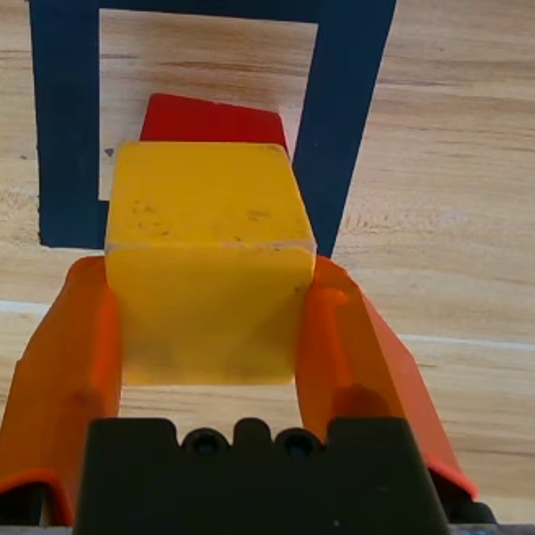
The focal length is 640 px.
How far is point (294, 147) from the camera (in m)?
0.20
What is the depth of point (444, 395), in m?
0.26
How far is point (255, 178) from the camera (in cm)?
14.2
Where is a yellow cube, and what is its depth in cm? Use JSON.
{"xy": [209, 237], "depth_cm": 12.6}
